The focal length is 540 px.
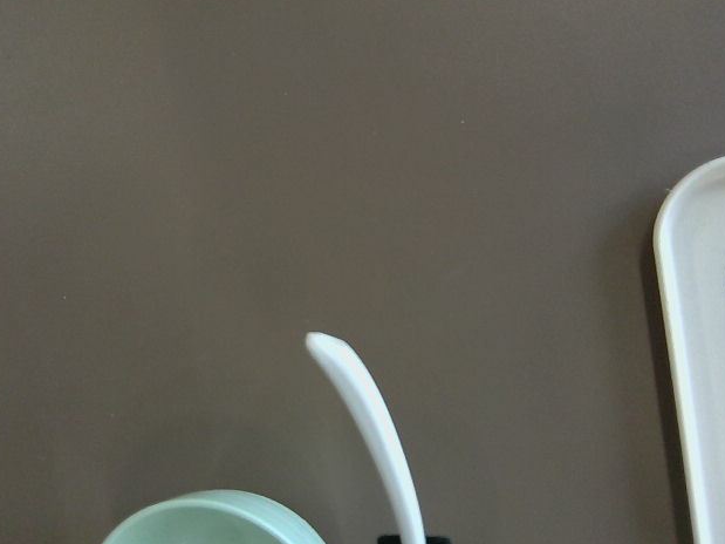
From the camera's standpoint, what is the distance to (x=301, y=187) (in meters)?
0.284

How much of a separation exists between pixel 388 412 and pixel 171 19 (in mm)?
245

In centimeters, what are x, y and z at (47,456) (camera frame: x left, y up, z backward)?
(19.1, -11.2, -33.0)

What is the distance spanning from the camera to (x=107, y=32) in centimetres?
31.4

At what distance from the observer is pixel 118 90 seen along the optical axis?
0.312 meters

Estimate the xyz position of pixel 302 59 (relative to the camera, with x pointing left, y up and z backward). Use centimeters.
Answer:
(3.1, 11.1, -28.3)

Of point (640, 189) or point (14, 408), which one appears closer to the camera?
point (640, 189)

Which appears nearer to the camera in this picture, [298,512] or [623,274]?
[623,274]

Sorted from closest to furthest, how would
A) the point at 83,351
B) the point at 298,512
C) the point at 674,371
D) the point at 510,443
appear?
1. the point at 674,371
2. the point at 510,443
3. the point at 298,512
4. the point at 83,351

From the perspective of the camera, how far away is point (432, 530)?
26.9 cm

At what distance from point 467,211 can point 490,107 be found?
2.00 inches

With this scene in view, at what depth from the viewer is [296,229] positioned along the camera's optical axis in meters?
0.285

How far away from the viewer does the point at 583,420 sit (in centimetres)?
25.0

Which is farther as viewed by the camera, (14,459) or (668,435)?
(14,459)

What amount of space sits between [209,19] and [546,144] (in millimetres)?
193

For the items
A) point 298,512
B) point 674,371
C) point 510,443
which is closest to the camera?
point 674,371

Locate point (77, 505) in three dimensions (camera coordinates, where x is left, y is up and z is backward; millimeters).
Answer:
(170, -140, -324)

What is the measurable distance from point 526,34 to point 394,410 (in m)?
0.193

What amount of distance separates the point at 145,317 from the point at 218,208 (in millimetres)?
77

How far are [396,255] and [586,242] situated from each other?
89mm

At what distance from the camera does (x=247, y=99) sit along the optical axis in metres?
0.292

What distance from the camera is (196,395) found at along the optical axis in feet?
0.992

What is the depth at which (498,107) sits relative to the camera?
0.258 meters
